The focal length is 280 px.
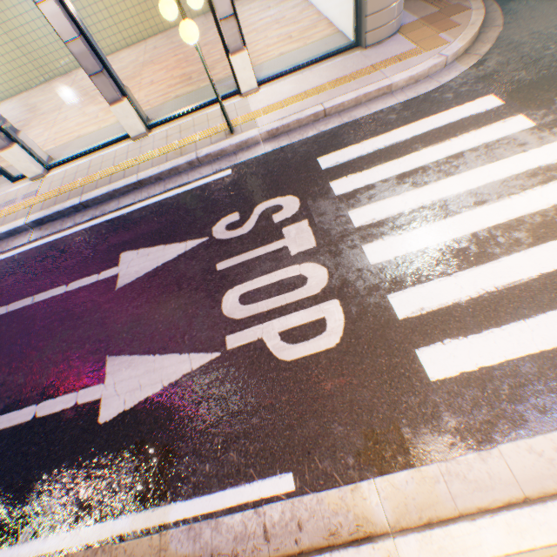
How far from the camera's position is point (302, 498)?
2658 millimetres

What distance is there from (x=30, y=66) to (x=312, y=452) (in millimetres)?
16323

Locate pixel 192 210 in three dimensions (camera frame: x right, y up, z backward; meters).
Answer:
(-1.63, 1.30, -5.29)

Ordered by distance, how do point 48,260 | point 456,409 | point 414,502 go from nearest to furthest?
point 414,502 → point 456,409 → point 48,260

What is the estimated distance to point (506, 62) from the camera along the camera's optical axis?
5195 millimetres

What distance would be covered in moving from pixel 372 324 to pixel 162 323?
2.95m

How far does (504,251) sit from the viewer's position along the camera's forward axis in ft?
11.1

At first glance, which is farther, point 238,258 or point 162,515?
point 238,258

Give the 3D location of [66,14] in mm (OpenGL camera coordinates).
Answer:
(-3825, 4768, -5027)

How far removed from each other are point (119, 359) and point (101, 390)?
1.42 feet

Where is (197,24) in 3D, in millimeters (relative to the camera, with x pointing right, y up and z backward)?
(-3026, 9536, -10469)

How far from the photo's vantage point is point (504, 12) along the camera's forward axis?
19.9 feet

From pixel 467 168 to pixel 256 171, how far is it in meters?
3.51

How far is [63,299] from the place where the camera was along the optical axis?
4918 millimetres

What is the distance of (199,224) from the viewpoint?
5.02 meters

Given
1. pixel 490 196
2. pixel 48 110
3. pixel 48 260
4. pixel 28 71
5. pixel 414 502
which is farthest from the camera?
pixel 28 71

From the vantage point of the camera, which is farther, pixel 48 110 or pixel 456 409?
pixel 48 110

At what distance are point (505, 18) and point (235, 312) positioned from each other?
8.37m

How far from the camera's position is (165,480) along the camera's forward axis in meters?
3.04

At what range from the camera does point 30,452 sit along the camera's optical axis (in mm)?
3607

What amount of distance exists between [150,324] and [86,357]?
1.07 metres

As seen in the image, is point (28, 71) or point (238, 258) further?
point (28, 71)

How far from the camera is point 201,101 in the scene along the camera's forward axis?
23.2 ft
